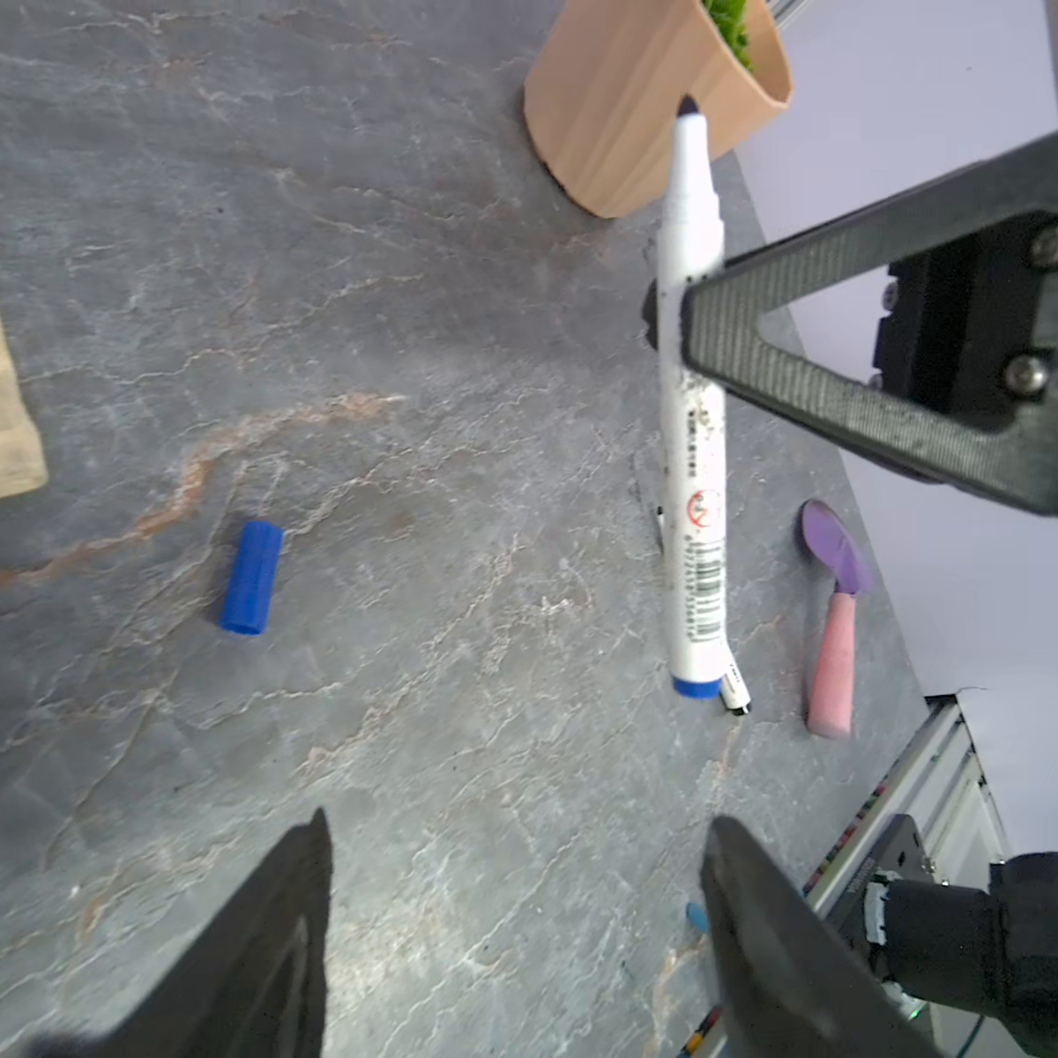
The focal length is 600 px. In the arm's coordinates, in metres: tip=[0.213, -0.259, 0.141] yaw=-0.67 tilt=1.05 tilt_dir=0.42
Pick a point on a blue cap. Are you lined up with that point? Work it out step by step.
Blue cap: pixel (251, 578)
Going straight down, the gripper lands at: (241, 835)
Gap right in the picture ≈ -0.013 m
Gap up in the picture ≈ 0.071 m
Picture right, in the arm's axes = (cos(yaw), sin(yaw)) = (cos(-0.67), sin(-0.67)) = (0.784, -0.621)
Picture up, in the arm's axes = (-sin(yaw), cos(yaw)) = (0.621, 0.784)
Move = gap right * picture right + gap up * picture up = -0.013 * (0.784, -0.621) + 0.071 * (0.621, 0.784) = (0.034, 0.064) m
Goal = tip + move = (0.213, -0.259) + (0.034, 0.064) = (0.247, -0.195) m
Length of the move = sqrt(0.034^2 + 0.064^2) = 0.072 m
Lined up (within 0.02 m)? 0.072 >= 0.02, so no
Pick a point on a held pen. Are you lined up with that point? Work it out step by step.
Held pen: pixel (689, 430)
Going straight down, the gripper lands at: (241, 835)
Gap right in the picture ≈ 0.038 m
Gap up in the picture ≈ 0.078 m
Picture right, in the arm's axes = (cos(yaw), sin(yaw)) = (cos(-0.67), sin(-0.67)) = (0.784, -0.621)
Picture up, in the arm's axes = (-sin(yaw), cos(yaw)) = (0.621, 0.784)
Move = gap right * picture right + gap up * picture up = 0.038 * (0.784, -0.621) + 0.078 * (0.621, 0.784) = (0.078, 0.038) m
Goal = tip + move = (0.213, -0.259) + (0.078, 0.038) = (0.291, -0.221) m
Length of the move = sqrt(0.078^2 + 0.038^2) = 0.087 m
Lined up (within 0.02 m)? 0.087 >= 0.02, so no
